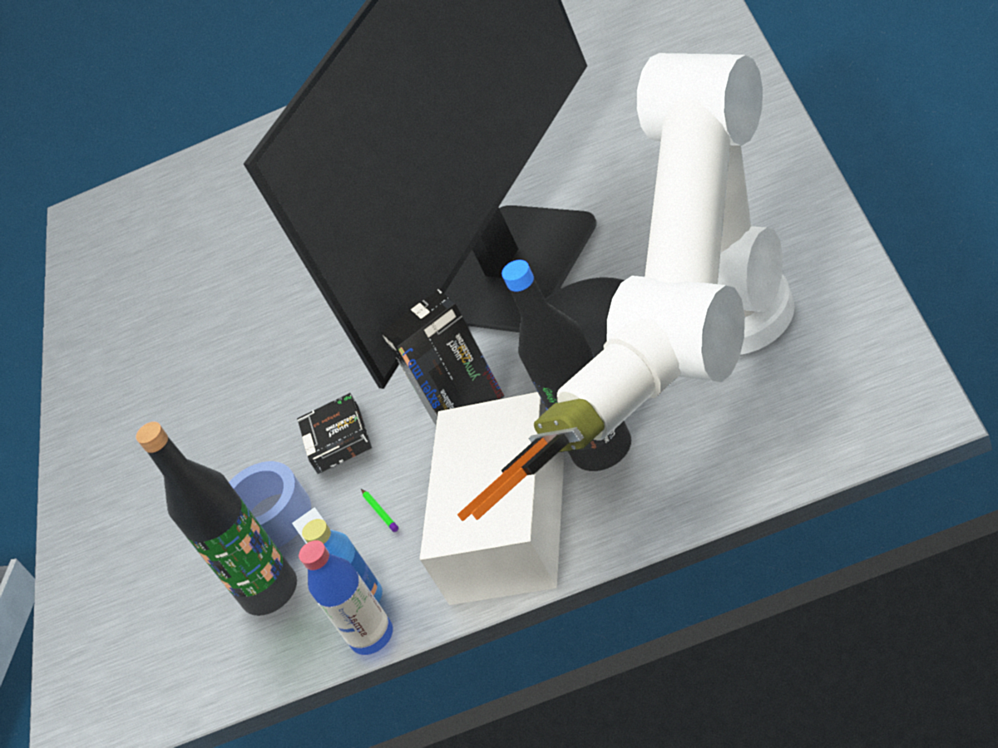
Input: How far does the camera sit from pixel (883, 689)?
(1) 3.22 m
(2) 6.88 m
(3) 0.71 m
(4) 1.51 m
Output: (4) 1.51 m
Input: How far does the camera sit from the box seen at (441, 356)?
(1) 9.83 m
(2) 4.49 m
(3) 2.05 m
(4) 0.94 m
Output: (3) 2.05 m
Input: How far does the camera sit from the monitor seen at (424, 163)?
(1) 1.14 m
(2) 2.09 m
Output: (2) 2.09 m
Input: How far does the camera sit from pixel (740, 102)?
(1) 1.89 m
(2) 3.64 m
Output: (1) 1.89 m
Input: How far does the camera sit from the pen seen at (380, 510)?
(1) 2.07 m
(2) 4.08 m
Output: (1) 2.07 m
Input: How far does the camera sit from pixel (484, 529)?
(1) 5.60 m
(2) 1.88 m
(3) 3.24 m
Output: (2) 1.88 m
